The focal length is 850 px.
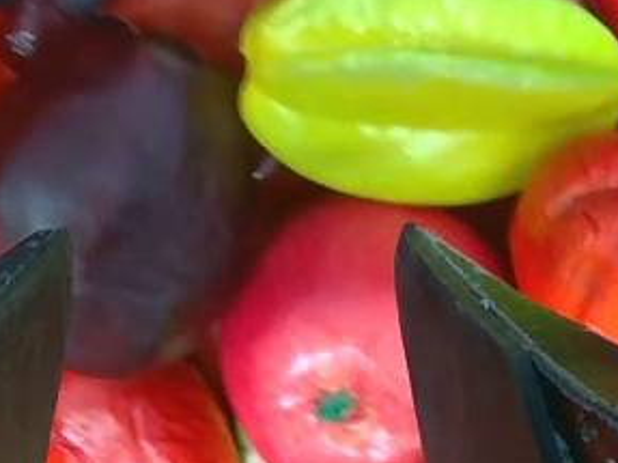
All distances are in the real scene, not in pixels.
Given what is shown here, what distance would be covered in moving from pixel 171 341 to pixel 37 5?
0.09 m

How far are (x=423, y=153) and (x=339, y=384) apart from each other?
2.23 inches

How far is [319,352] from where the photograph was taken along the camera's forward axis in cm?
19.5

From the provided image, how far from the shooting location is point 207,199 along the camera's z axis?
0.19m

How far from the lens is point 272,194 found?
0.717 feet

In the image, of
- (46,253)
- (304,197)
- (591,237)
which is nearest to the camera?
(46,253)

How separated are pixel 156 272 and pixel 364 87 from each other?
0.06 meters

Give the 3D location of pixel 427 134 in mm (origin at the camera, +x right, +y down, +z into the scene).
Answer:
(27, -23, 199)

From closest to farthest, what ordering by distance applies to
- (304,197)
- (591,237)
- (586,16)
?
(591,237) < (586,16) < (304,197)

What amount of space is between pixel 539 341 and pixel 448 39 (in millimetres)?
108

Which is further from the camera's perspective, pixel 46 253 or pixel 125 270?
pixel 125 270

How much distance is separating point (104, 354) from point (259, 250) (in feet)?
0.15

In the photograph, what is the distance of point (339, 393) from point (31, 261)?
9.5 centimetres

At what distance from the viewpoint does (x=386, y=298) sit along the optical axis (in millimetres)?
196

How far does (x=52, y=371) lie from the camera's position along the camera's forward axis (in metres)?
0.13

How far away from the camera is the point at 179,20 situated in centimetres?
23.0

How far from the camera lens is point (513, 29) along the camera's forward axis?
0.627 feet

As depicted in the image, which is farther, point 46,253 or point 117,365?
point 117,365

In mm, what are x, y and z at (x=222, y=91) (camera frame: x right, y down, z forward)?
(-21, -33, 198)

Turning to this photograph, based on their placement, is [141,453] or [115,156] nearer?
[115,156]

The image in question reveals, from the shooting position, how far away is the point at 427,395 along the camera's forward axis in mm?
129

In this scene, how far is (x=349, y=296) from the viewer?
196mm

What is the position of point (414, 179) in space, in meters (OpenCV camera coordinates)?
(0.025, -0.013, 0.206)
